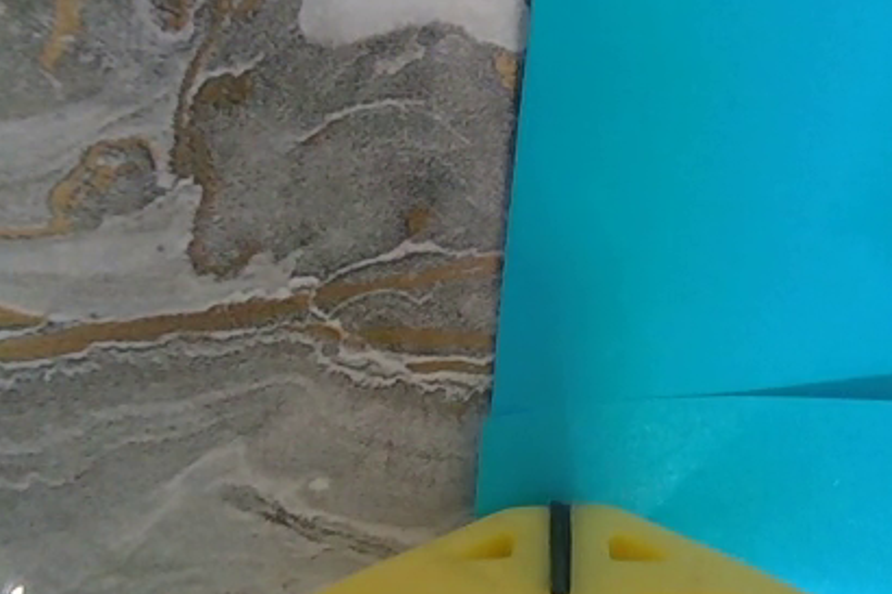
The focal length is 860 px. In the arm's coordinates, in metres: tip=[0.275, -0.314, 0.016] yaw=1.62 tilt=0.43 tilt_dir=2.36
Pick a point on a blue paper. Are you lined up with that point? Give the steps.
Blue paper: at (875, 92)
Spot straight below the gripper: (552, 548)
Error right in the picture ~ 0.037 m
Error up in the picture ~ 0.050 m
Picture right, in the arm's axes = (cos(yaw), sin(yaw)) = (cos(1.62), sin(1.62)) = (-0.049, 0.999)
Picture up, in the arm's axes = (-sin(yaw), cos(yaw)) = (-0.999, -0.049)
Move = error right * picture right + error up * picture up = 0.037 * (-0.049, 0.999) + 0.050 * (-0.999, -0.049) = (-0.052, 0.035) m
Goal = tip + move = (0.275, -0.314) + (-0.052, 0.035) = (0.223, -0.279) m
Length of the move = sqrt((-0.052)**2 + 0.035**2) = 0.063 m
Lined up (within 0.02 m)? 0.063 >= 0.02, so no
